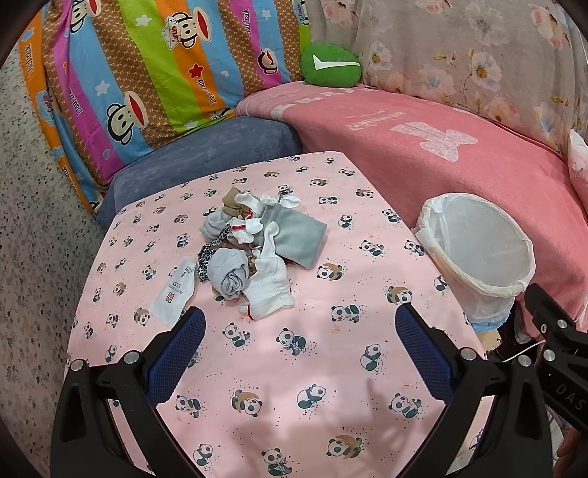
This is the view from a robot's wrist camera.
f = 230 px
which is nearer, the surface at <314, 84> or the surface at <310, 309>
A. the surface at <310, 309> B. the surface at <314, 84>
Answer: A. the surface at <310, 309>
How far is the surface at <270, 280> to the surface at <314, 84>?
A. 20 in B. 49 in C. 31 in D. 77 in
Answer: B. 49 in
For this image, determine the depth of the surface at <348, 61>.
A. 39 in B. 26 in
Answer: A. 39 in
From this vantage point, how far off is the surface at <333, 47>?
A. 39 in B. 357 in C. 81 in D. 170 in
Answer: A. 39 in
